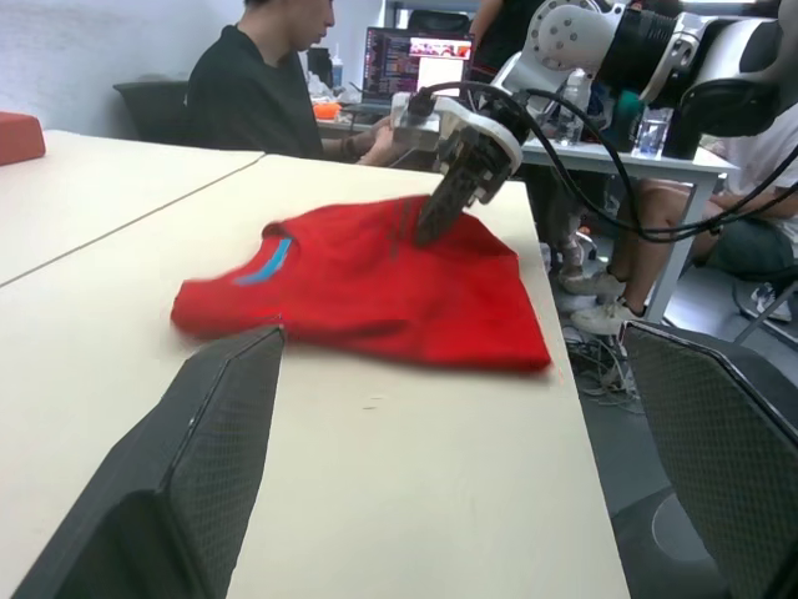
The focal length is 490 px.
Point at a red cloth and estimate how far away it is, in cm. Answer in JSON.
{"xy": [353, 287], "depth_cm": 33.6}
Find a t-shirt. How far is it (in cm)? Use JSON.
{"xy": [247, 105], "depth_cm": 96.9}
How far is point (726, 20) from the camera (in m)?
0.352
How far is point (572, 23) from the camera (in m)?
0.376
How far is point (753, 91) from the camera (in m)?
0.328
